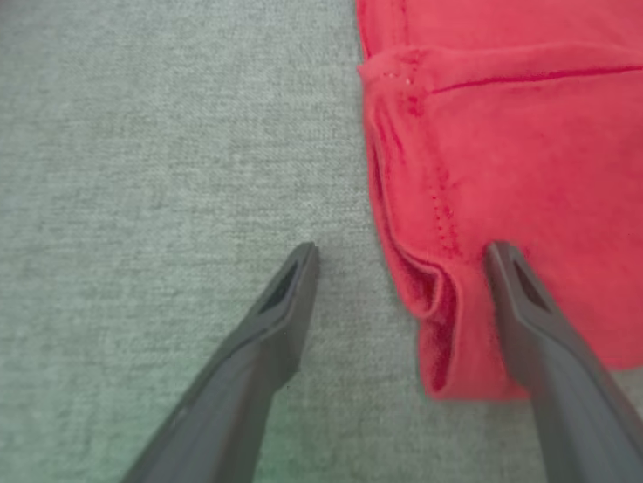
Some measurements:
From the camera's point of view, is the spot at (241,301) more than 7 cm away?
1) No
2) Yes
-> 2)
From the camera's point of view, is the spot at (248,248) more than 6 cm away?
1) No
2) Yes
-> 2)
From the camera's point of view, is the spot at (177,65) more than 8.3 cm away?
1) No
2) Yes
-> 2)
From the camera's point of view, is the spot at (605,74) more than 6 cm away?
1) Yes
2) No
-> 1)
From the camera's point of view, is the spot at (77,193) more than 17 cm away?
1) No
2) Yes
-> 1)
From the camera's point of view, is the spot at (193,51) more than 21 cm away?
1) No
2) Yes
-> 1)
